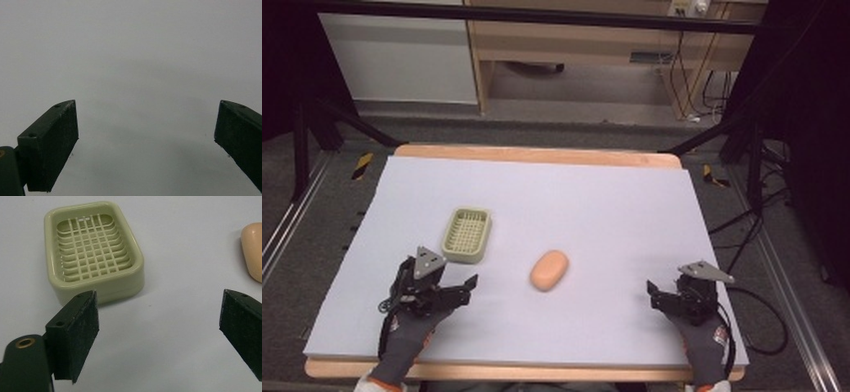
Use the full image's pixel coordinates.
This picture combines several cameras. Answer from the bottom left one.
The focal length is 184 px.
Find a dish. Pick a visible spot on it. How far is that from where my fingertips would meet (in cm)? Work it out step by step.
Where the fingertips would meet: pixel (156, 303), depth ≈ 11.4 cm
Dish: pixel (92, 251), depth ≈ 19.0 cm
Ahead = object depth - fingertip depth = 19.0 - 11.4 = 7.6 cm
Right of the fingertips ≈ -6.0 cm
Down from the fingertips ≈ -4.9 cm
Distance = sqrt(ahead^2 + right^2 + down^2) = sqrt(7.6^2 + (-6.0)^2 + (-4.9)^2) = 10.9 cm
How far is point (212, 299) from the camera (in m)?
0.18
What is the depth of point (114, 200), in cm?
27.8
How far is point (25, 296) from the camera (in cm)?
17.6
